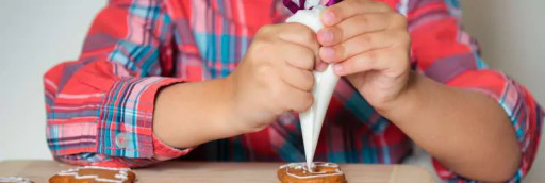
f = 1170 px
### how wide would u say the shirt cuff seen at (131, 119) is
Probably around 7.5 cm.

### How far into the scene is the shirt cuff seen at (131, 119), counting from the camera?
That's 92.3 cm.

